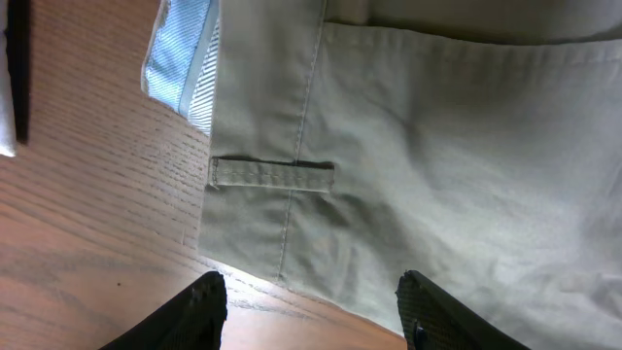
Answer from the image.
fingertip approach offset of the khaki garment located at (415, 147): 8.7 cm
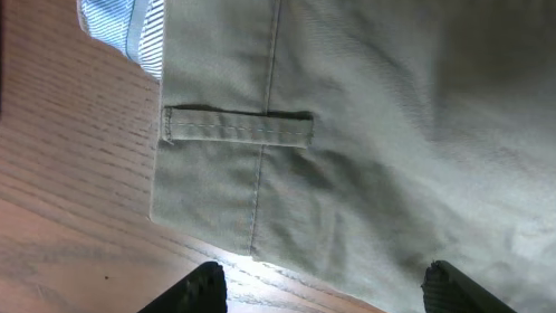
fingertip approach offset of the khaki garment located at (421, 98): 8.5 cm
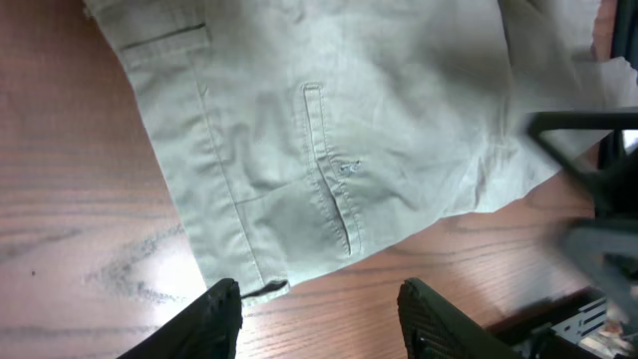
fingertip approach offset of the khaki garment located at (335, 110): 17.6 cm
